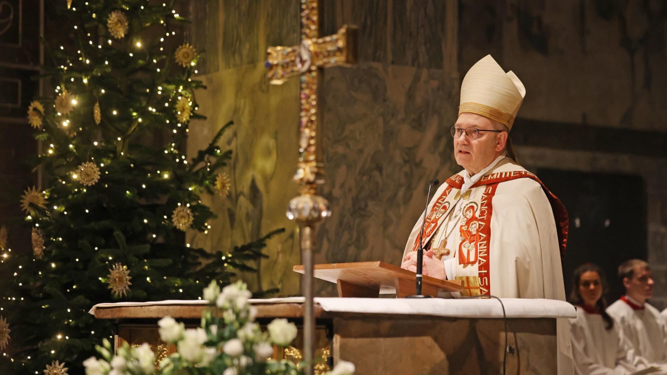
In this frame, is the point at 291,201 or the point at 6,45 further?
the point at 6,45

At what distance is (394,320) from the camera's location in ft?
19.9

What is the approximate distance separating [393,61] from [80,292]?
397 cm

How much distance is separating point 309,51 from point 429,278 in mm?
1807

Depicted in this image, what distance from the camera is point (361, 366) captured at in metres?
5.84

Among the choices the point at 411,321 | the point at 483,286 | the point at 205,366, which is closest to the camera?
the point at 205,366

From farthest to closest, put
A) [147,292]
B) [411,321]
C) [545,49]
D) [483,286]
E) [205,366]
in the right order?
[545,49] → [147,292] → [483,286] → [411,321] → [205,366]

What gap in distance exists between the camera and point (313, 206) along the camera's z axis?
5.02 m

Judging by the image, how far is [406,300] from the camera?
6.08m

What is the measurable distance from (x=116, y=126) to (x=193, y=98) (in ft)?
2.21

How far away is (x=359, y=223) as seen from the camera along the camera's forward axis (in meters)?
13.6

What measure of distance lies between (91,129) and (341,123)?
2493 mm

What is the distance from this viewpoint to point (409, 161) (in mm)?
14172

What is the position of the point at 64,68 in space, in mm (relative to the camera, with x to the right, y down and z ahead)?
(-1677, -742, 11547)

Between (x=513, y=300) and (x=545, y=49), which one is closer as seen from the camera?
(x=513, y=300)

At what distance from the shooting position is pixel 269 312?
19.3 ft

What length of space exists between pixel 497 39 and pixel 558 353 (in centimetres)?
928

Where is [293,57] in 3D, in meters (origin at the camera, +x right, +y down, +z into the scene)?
(-0.12, -0.38, 5.47)

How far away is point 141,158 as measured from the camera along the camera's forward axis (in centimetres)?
1180

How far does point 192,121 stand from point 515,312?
8.87 meters

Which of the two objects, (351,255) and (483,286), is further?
(351,255)

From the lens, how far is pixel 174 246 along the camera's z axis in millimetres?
11836

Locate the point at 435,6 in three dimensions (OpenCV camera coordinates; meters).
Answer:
(0.80, -1.43, 14.62)
